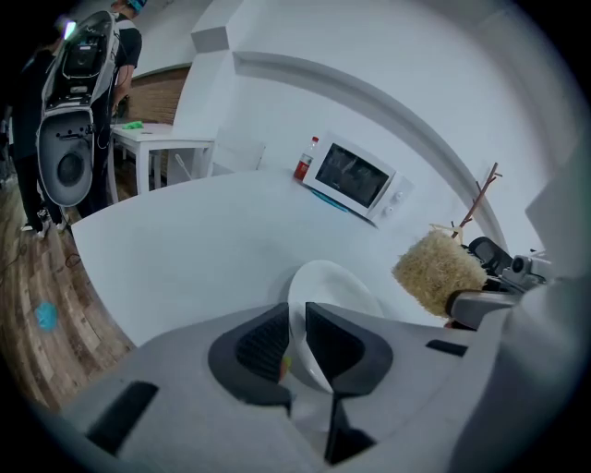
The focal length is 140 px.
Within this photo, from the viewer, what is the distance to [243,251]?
0.163 metres

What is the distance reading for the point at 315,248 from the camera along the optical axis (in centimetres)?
23.5

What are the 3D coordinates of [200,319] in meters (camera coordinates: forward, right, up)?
(0.087, -0.073, -0.065)

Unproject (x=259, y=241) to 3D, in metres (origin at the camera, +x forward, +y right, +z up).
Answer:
(0.190, -0.050, -0.008)

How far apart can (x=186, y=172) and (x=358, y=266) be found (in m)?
0.862

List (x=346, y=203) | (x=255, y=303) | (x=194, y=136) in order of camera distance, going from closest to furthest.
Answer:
(x=255, y=303), (x=346, y=203), (x=194, y=136)

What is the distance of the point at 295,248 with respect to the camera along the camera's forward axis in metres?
0.213

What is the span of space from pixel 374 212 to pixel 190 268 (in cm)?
63.6

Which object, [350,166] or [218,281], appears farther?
[350,166]

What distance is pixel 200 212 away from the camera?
0.183m

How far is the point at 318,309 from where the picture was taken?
94 millimetres

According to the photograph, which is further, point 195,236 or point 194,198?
point 194,198

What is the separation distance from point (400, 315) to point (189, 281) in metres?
0.294

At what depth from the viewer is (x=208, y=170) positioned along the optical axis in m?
0.821

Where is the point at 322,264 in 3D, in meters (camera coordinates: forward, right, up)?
(0.160, 0.032, -0.034)

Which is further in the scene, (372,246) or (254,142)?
(254,142)

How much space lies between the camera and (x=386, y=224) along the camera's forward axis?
569 millimetres

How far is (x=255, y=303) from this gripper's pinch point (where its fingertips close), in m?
0.046

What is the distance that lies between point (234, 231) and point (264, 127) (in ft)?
3.522

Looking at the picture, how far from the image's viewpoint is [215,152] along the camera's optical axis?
0.757m

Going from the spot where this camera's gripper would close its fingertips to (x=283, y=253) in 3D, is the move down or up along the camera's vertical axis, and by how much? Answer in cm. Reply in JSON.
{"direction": "up", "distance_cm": 2.9}

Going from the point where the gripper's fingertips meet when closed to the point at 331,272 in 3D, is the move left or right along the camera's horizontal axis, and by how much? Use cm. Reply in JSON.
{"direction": "right", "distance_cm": 3.5}

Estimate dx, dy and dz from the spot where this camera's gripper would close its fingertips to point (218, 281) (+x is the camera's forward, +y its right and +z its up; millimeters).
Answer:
(10, -81, 10)

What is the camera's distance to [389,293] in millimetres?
219

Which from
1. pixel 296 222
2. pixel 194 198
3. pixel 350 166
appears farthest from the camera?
pixel 350 166

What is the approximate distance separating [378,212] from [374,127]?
68.6 cm

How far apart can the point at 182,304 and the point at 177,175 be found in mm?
1569
